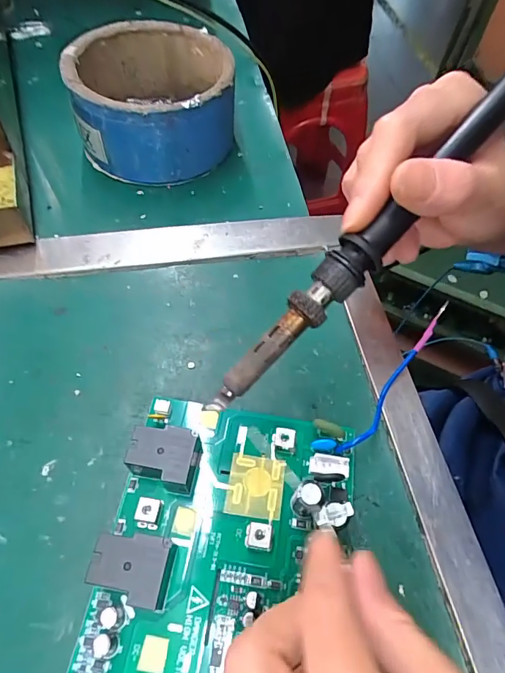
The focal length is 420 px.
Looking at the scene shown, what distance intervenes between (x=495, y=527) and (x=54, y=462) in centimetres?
28.5

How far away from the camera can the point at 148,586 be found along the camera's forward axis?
171 millimetres

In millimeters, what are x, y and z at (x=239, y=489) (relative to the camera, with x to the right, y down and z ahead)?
(-6, 77, 214)

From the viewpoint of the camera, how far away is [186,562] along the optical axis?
0.641ft

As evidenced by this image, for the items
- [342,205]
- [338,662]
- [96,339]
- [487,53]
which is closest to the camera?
[338,662]

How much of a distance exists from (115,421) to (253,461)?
80 millimetres

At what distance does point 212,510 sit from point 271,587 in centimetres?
4.3

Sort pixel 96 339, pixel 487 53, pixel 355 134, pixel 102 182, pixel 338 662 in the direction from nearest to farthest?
pixel 338 662 < pixel 96 339 < pixel 102 182 < pixel 487 53 < pixel 355 134

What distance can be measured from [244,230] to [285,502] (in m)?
0.185

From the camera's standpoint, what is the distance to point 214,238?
297 mm

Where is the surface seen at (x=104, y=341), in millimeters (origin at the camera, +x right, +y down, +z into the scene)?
(-92, 3, 261)

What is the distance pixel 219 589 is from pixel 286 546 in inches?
1.40

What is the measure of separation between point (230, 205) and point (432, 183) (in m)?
0.184

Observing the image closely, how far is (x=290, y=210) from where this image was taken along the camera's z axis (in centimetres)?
31.8

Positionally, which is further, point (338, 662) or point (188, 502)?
point (188, 502)

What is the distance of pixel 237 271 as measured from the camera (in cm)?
29.1

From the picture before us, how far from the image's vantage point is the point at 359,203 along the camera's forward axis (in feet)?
0.568

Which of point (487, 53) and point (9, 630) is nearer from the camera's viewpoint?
point (9, 630)

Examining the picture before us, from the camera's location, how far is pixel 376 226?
177 millimetres

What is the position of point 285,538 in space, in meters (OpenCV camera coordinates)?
(0.016, 0.097, 0.202)

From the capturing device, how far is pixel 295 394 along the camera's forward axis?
24.7cm

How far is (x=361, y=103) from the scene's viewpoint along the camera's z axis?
1.065 metres

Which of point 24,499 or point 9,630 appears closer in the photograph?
point 9,630
